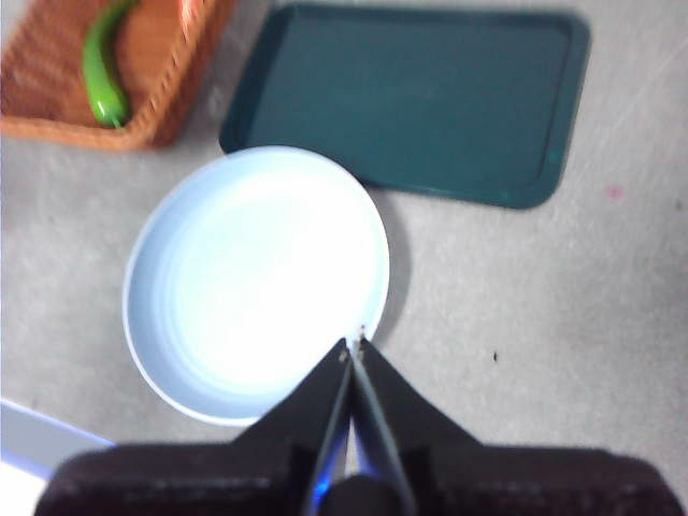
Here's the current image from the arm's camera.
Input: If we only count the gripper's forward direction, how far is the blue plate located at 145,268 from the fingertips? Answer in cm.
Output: 24.2 cm
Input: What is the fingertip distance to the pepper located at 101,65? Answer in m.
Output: 0.429 m
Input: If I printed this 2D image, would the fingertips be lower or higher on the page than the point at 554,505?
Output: higher
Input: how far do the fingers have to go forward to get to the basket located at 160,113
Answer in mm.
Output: 280 mm
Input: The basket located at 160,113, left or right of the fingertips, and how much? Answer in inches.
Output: 5.7 in to the left
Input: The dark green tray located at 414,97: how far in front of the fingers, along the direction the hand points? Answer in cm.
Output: 28.8 cm
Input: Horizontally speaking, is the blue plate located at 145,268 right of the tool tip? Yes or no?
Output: no
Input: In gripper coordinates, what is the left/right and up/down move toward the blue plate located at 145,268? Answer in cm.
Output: 15.9 cm to the left, 7.2 cm down
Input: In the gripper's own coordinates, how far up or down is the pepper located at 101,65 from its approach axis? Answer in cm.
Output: 7.4 cm up
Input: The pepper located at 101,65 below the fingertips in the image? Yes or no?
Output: no
